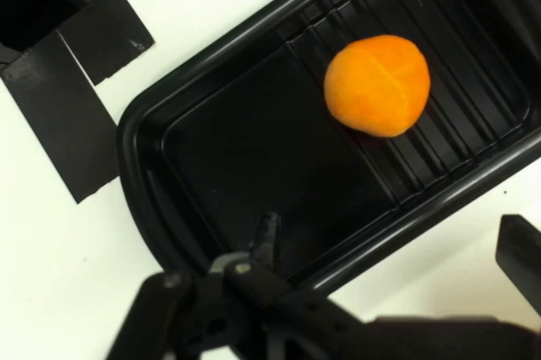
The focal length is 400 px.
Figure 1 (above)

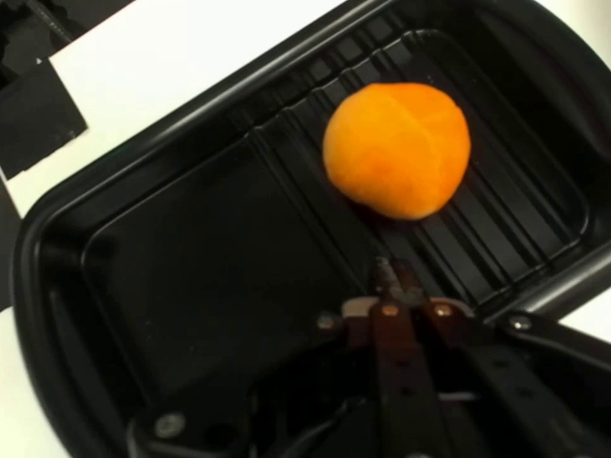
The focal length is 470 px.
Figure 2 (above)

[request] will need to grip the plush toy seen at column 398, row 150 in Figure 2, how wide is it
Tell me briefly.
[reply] That'd be about 5.7 cm.
